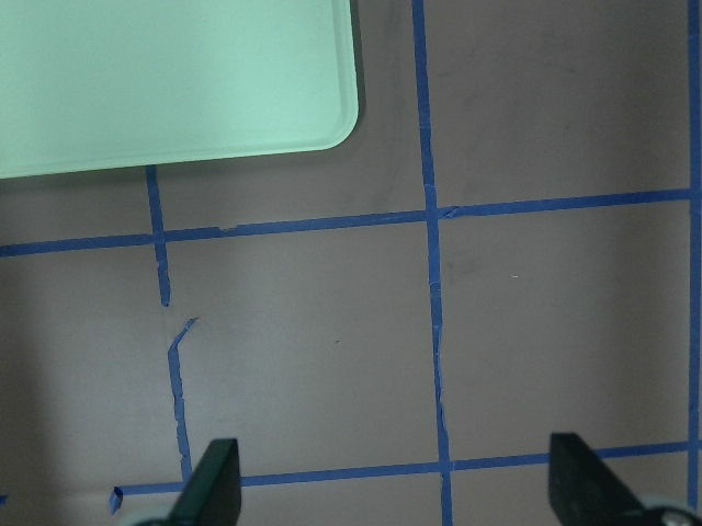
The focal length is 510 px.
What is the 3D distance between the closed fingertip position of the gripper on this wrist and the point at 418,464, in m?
0.356

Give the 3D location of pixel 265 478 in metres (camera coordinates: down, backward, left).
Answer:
(0.205, -0.487, 0.083)

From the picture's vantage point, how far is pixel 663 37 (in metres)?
0.433

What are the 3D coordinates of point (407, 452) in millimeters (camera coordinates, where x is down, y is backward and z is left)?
(179, -485, -52)

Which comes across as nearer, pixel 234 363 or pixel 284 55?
pixel 284 55

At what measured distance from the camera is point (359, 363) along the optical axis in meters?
0.472

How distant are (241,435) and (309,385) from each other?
0.081 metres

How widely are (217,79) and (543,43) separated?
0.279 metres

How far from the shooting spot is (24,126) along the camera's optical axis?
0.434 meters

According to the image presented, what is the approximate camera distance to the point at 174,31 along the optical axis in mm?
425

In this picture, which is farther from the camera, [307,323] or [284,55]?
[307,323]

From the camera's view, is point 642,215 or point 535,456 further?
point 535,456

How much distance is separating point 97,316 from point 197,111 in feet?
0.674

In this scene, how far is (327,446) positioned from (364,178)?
0.832 feet

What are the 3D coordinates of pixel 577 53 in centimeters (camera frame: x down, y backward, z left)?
(-18.1, -43.5, -19.2)

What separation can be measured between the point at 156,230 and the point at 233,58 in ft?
0.534

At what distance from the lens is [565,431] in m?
0.497

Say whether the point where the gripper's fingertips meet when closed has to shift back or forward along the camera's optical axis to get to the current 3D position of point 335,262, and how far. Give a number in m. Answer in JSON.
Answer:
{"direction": "forward", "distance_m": 0.298}

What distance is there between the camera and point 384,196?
0.450 m

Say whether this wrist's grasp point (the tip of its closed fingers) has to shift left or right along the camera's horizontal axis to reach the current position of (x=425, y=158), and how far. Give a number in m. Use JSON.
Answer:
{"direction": "right", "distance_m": 0.051}

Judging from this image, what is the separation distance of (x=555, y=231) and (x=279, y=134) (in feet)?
0.851

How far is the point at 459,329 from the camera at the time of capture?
1.537 ft

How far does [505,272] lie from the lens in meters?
0.461

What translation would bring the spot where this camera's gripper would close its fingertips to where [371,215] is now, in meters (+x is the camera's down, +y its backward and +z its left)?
(-0.102, -0.292, -0.004)

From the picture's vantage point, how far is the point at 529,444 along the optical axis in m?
0.485
